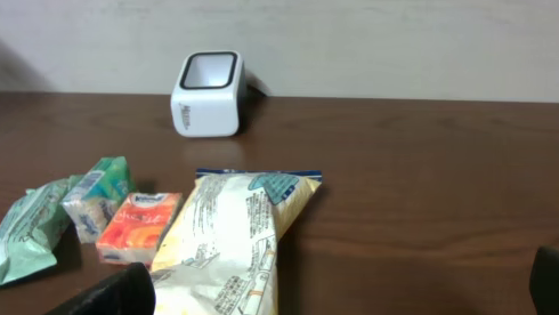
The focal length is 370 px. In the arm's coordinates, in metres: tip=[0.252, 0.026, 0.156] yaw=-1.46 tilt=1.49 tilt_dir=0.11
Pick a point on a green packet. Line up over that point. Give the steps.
Green packet: pixel (15, 255)
Spot straight below the gripper: below the picture
Error right in the picture: about -0.255 m
Error up in the picture: about 0.148 m
Picture right, in the arm's axes = (cos(yaw), sin(yaw)) = (cos(-1.46), sin(-1.46)) = (0.111, -0.994)
Picture up, in the arm's axes = (-sin(yaw), cos(yaw)) = (0.994, 0.111)
Move = error right * picture right + error up * picture up = -0.255 * (0.111, -0.994) + 0.148 * (0.994, 0.111) = (0.119, 0.270) m
Goal = tip + move = (0.252, 0.026) + (0.119, 0.270) = (0.371, 0.296) m
Length of the move = sqrt(0.119^2 + 0.270^2) = 0.295 m
Lined up already (within 0.02 m)? 0.295 >= 0.02, so no
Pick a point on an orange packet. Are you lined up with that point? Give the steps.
Orange packet: pixel (145, 215)
Spot straight below the gripper: below the picture
Error right in the picture: about -0.172 m
Error up in the picture: about 0.194 m
Picture right, in the arm's axes = (cos(yaw), sin(yaw)) = (cos(-1.46), sin(-1.46)) = (0.111, -0.994)
Picture up, in the arm's axes = (-sin(yaw), cos(yaw)) = (0.994, 0.111)
Move = error right * picture right + error up * picture up = -0.172 * (0.111, -0.994) + 0.194 * (0.994, 0.111) = (0.174, 0.193) m
Goal = tip + move = (0.252, 0.026) + (0.174, 0.193) = (0.426, 0.219) m
Length of the move = sqrt(0.174^2 + 0.193^2) = 0.260 m
Lined up (within 0.02 m)? 0.260 >= 0.02, so no
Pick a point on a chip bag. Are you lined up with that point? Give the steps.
Chip bag: pixel (213, 265)
Spot straight below the gripper: below the picture
Error right in the picture: about -0.089 m
Error up in the picture: about 0.126 m
Picture right, in the arm's axes = (cos(yaw), sin(yaw)) = (cos(-1.46), sin(-1.46)) = (0.111, -0.994)
Picture up, in the arm's axes = (-sin(yaw), cos(yaw)) = (0.994, 0.111)
Move = error right * picture right + error up * picture up = -0.089 * (0.111, -0.994) + 0.126 * (0.994, 0.111) = (0.115, 0.102) m
Goal = tip + move = (0.252, 0.026) + (0.115, 0.102) = (0.367, 0.128) m
Length of the move = sqrt(0.115^2 + 0.102^2) = 0.154 m
Lined up (within 0.02 m)? 0.154 >= 0.02, so no
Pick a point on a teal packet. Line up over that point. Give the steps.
Teal packet: pixel (91, 202)
Spot straight below the gripper: below the picture
Error right in the picture: about -0.214 m
Error up in the picture: about 0.192 m
Picture right, in the arm's axes = (cos(yaw), sin(yaw)) = (cos(-1.46), sin(-1.46)) = (0.111, -0.994)
Picture up, in the arm's axes = (-sin(yaw), cos(yaw)) = (0.994, 0.111)
Move = error right * picture right + error up * picture up = -0.214 * (0.111, -0.994) + 0.192 * (0.994, 0.111) = (0.167, 0.234) m
Goal = tip + move = (0.252, 0.026) + (0.167, 0.234) = (0.419, 0.260) m
Length of the move = sqrt(0.167^2 + 0.234^2) = 0.287 m
Lined up already (within 0.02 m)? 0.287 >= 0.02, so no
